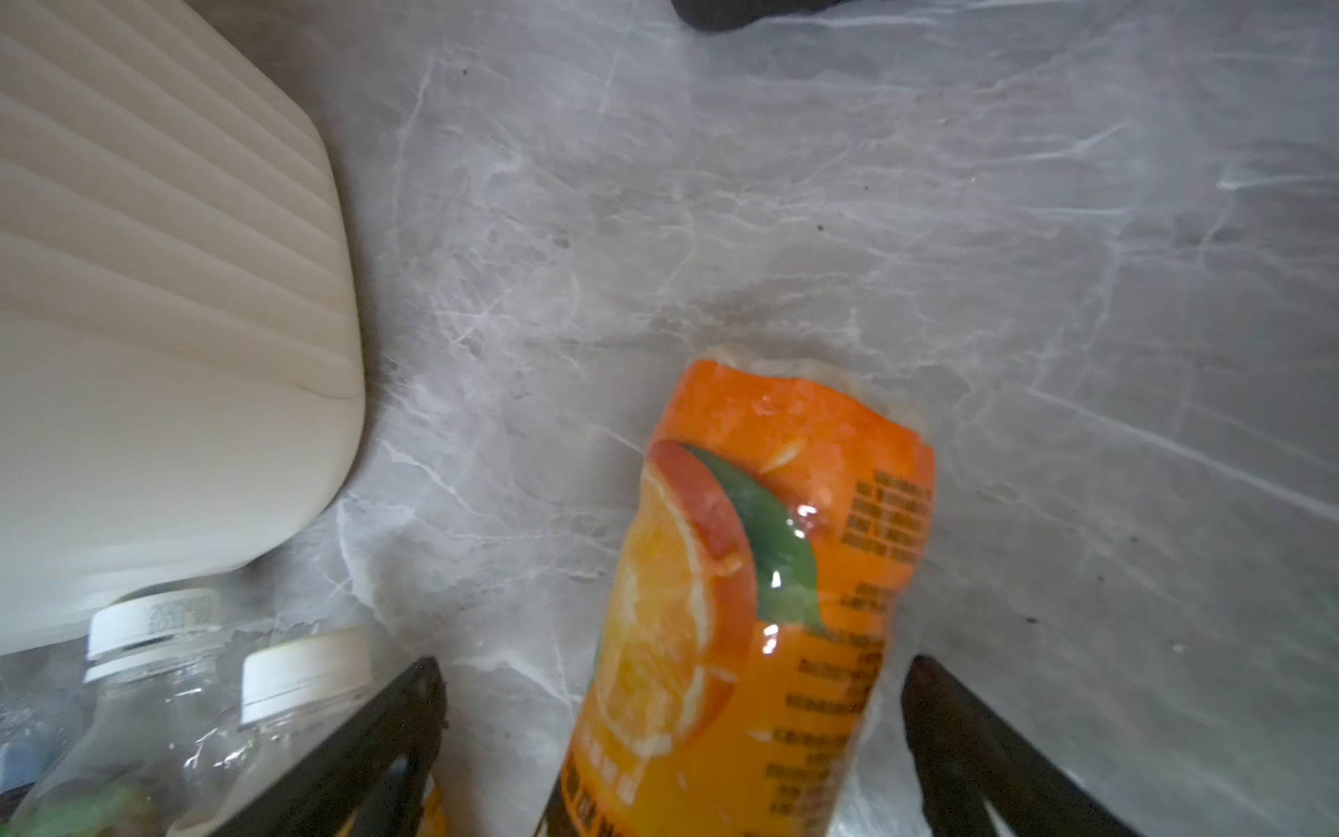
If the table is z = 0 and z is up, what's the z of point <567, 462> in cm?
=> It's 0.0 cm up.
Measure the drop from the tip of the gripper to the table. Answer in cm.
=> The tips are 4.7 cm up.
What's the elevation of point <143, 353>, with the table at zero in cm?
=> Its height is 7.3 cm.
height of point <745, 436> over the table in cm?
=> It's 6.0 cm up.
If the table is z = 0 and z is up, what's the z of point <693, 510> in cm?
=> It's 6.0 cm up.
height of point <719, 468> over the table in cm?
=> Its height is 6.0 cm.
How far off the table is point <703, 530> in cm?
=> Its height is 6.0 cm.
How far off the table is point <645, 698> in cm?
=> It's 5.9 cm up.
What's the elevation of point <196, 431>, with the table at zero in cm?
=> It's 5.8 cm up.
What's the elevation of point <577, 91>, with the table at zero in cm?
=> Its height is 0.0 cm.
